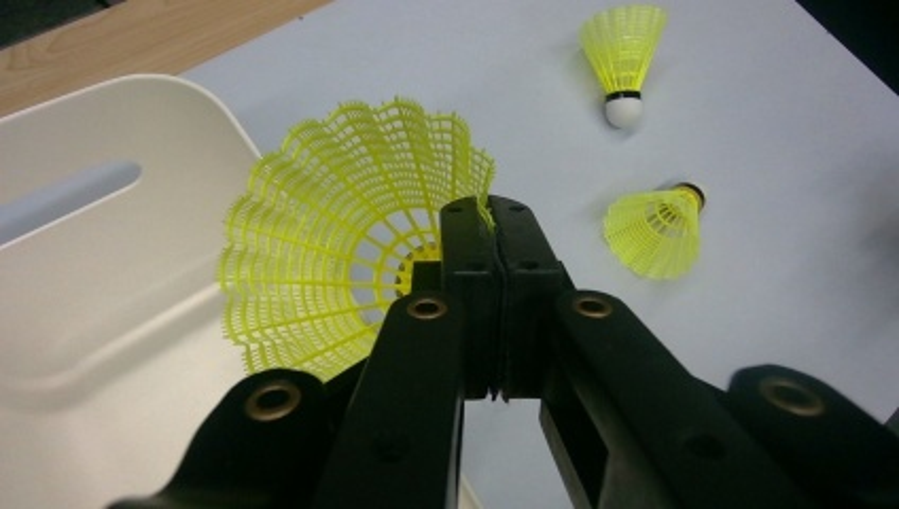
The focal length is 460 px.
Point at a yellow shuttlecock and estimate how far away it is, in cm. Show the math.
Location: (622, 32)
Edge pixels: (585, 53), (647, 69)
Size in pixels = sqrt((647 - 585)^2 + (69 - 53)^2) = 64 px
Real size: about 4.8 cm
Depth = focal length * real size / size in pixels = 460 * 4.8 / 64 = 34.5 cm
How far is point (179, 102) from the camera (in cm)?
18.6
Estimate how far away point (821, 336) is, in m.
0.338
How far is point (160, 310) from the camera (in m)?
0.284
